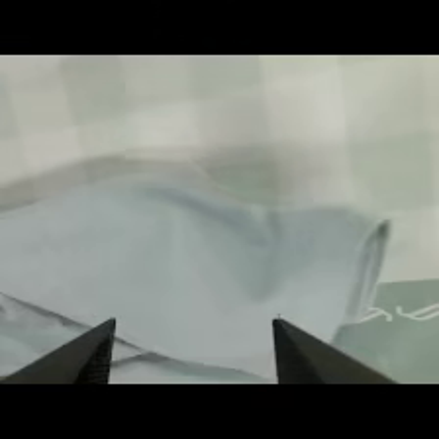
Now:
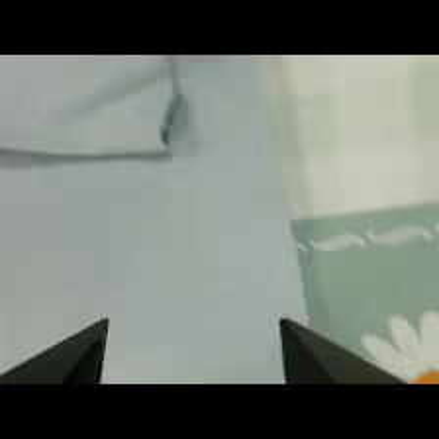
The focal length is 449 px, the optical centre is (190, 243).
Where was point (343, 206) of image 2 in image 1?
[417, 266]
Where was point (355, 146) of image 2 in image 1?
[437, 203]
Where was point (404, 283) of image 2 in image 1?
out of view
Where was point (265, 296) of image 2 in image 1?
hidden
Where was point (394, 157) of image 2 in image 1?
out of view
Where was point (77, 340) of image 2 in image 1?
on the gripper
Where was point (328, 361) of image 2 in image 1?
on the gripper
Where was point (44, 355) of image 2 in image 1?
on the gripper
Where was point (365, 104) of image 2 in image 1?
out of view
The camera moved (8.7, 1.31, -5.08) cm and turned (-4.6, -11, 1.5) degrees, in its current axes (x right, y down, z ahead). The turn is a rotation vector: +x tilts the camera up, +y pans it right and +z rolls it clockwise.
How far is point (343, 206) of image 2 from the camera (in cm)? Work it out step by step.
In image 1: (417, 266)
Lens distortion: small
Without the rotation = (417, 266) rotated by (4.6, 11, -1.5) degrees = (539, 223)
Shift in x = 539 - 343 = 196 px
Pixels from centre = 539 - 190 = 349 px
Depth = (focal length × move right - pixels from centre × move ahead) / shift = (449 × 8.7 - 349 × (-5.08)) / 196 = (3906.3 - (-1772.92)) / 196 = 5679.22 / 196 = 29.0 cm
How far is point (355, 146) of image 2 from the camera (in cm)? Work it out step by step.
In image 1: (437, 203)
Lens distortion: small
Without the rotation = (437, 203) rotated by (4.6, 11, -1.5) degrees = (567, 149)
Shift in x = 567 - 355 = 212 px
Pixels from centre = 567 - 190 = 377 px
Depth = (focal length × move right - pixels from centre × move ahead) / shift = (449 × 8.7 - 377 × (-5.08)) / 212 = (3906.3 - (-1915.16)) / 212 = 5821.46 / 212 = 27.5 cm
